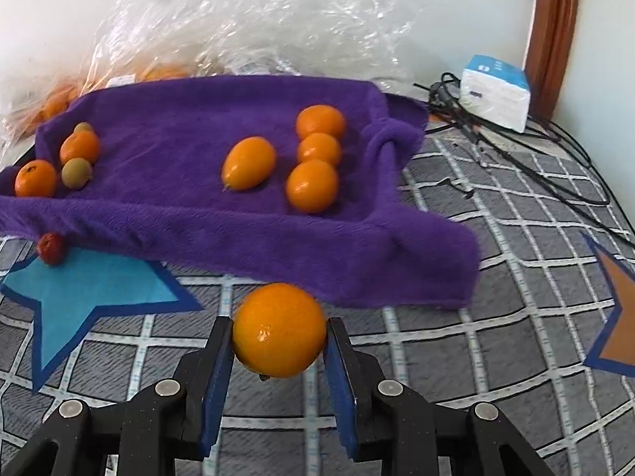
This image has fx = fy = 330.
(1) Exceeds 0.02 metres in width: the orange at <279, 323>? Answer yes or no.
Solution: yes
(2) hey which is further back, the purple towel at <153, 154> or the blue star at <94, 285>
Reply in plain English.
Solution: Of the purple towel at <153, 154> and the blue star at <94, 285>, the more distant from the viewpoint is the purple towel.
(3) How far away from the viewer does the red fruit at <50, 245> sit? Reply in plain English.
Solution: The picture puts the red fruit at <50, 245> at a depth of 0.181 metres.
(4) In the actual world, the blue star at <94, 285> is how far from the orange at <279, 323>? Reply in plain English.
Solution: The orange at <279, 323> lies at a distance from the blue star at <94, 285> of about 0.139 metres.
